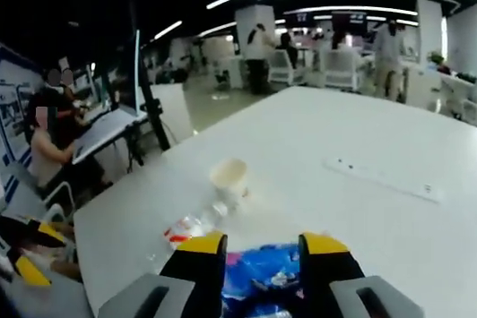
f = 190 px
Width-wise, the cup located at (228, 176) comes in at 53 millimeters.
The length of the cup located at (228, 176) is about 79 millimeters.
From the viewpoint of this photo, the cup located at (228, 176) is 320 millimeters away.
